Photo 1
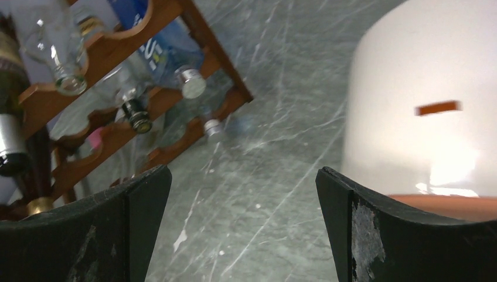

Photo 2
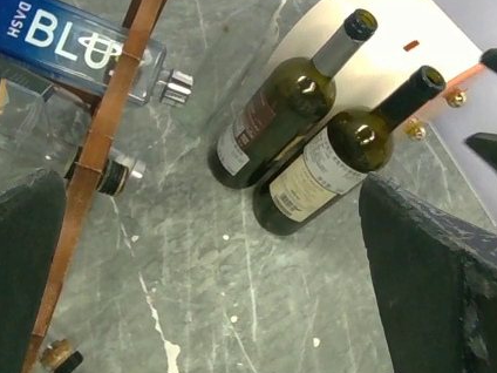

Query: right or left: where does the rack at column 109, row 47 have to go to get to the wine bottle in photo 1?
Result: left
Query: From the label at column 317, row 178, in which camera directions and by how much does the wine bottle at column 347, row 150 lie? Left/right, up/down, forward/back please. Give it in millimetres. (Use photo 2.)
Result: right by 25 mm, up by 32 mm, back by 33 mm
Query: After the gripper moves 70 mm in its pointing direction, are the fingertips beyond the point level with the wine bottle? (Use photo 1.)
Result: no
